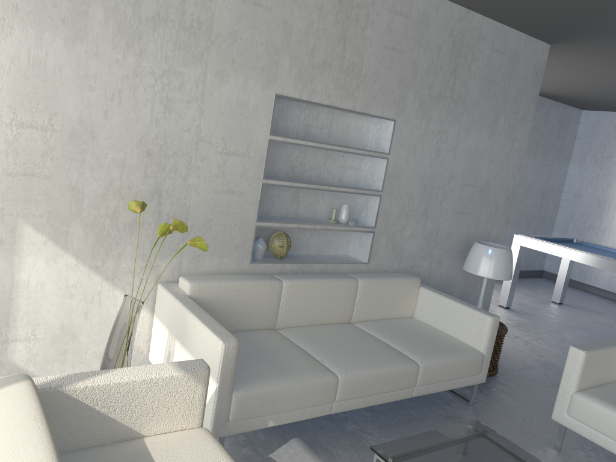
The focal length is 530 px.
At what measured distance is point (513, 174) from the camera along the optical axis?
4368 mm

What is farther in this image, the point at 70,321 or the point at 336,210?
the point at 336,210

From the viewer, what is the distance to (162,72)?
8.53 ft

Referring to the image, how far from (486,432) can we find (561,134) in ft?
19.7

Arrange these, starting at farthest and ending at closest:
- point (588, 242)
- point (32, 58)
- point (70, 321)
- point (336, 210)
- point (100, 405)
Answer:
point (588, 242), point (336, 210), point (70, 321), point (32, 58), point (100, 405)

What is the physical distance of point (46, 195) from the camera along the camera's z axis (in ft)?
8.00

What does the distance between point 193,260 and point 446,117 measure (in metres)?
2.06

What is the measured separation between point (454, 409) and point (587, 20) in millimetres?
2630

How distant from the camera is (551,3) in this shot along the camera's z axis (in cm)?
324

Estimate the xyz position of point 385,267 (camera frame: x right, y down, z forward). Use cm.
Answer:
(55, 26, 379)

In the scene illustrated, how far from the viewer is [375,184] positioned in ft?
11.9

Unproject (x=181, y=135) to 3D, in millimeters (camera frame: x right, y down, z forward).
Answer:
(-645, -488, 2731)

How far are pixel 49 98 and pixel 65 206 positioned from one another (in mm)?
490

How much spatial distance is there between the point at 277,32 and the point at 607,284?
6.36m

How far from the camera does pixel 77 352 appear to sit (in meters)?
2.69

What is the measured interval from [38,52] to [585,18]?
3205 millimetres

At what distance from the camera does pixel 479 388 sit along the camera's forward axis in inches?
143

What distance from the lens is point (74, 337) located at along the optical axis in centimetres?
266

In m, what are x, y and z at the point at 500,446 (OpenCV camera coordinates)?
(0.91, 1.02, 2.53)

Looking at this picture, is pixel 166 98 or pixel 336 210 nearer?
pixel 166 98

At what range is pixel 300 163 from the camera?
3.43m

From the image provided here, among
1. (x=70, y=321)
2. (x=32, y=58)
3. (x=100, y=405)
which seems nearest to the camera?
(x=100, y=405)

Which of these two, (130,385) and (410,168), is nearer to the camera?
(130,385)
